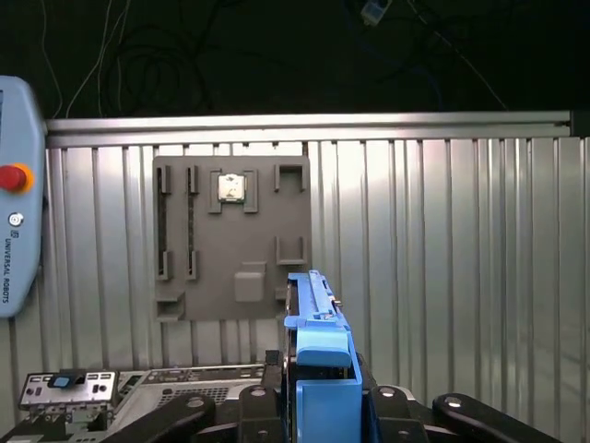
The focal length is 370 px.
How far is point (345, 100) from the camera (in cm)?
133.8
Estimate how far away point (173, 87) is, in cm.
130.4
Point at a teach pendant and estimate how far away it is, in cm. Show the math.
Pixel: (13, 230)
Opposite edges: (22, 80), (22, 306)
Size in the image = 306 − 80 = 226 px
True size ≈ 28.0 cm
Distance = focal length × true size / size in the image = 370 × 28.0 / 226 = 45.8 cm
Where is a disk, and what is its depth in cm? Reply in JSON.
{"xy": [317, 323], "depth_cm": 13.5}
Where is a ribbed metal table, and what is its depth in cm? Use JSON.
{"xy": [442, 248], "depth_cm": 51.3}
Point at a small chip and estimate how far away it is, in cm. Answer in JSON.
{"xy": [230, 188], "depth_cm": 47.2}
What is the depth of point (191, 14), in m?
1.29
